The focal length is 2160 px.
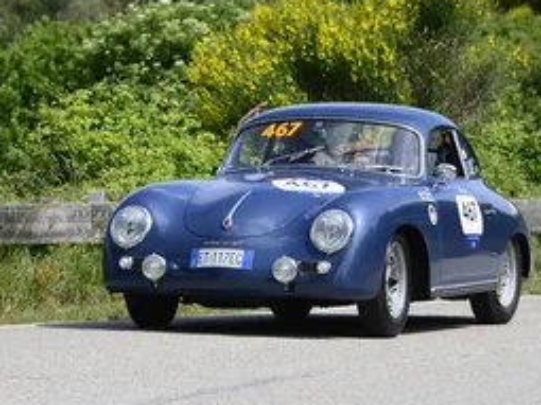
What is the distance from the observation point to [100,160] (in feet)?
72.2

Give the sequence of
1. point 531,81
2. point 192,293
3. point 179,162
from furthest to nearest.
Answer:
point 531,81
point 179,162
point 192,293

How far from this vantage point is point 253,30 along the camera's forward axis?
3055cm

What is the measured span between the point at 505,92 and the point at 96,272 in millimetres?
16467

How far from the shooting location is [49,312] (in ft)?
50.2

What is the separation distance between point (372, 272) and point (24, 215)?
3470 mm

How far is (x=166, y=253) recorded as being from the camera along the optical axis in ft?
43.9

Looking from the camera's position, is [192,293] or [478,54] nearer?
[192,293]

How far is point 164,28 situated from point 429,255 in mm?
33814

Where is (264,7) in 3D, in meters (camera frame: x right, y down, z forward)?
(-0.09, -2.76, 30.61)

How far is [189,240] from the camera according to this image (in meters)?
13.4

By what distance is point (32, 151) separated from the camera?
22.9 metres

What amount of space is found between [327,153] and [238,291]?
1.97 meters

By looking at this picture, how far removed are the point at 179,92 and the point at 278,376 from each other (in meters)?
21.9

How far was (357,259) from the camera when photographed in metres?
13.2

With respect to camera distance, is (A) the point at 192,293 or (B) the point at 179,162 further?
(B) the point at 179,162

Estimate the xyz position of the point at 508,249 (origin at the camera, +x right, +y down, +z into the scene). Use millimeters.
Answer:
(1776, 349, 16117)

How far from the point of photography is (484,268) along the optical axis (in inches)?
606

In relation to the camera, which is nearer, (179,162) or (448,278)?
(448,278)

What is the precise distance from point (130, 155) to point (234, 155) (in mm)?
6623

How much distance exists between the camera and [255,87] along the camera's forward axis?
27.8 m

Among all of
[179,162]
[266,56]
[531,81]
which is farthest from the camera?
[531,81]

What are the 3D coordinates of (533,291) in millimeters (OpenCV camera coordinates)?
(2477, 839, 20297)
